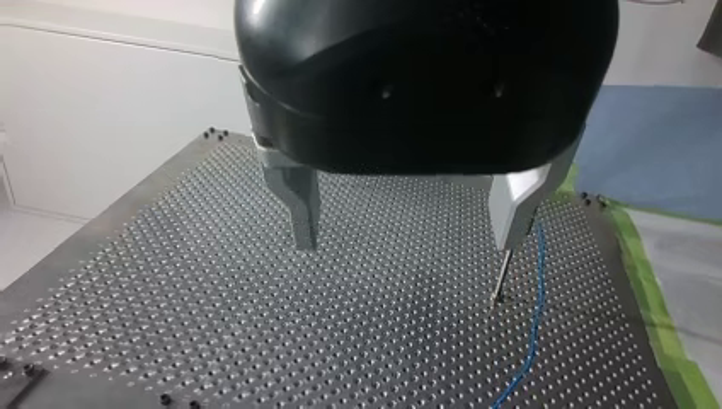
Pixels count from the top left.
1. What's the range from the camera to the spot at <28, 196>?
about 193.9 centimeters
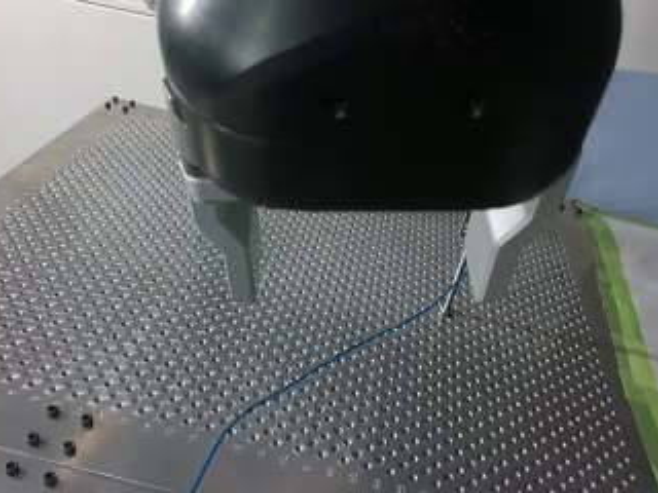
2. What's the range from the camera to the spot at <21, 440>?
about 49.0 centimeters
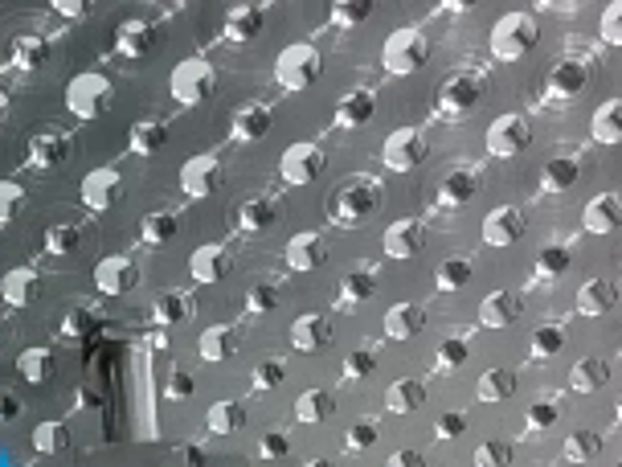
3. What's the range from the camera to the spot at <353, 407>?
about 28.0 centimeters
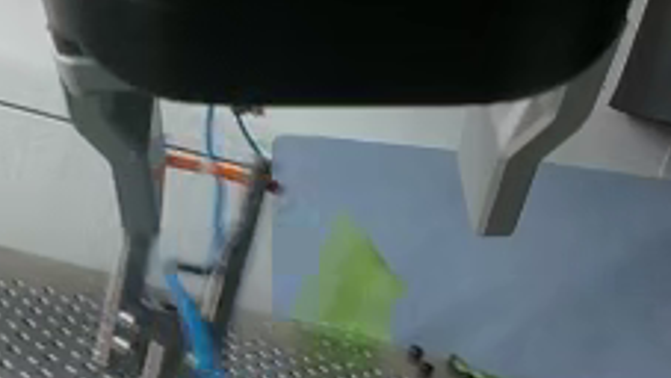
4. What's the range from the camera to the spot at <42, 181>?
about 106.2 centimeters
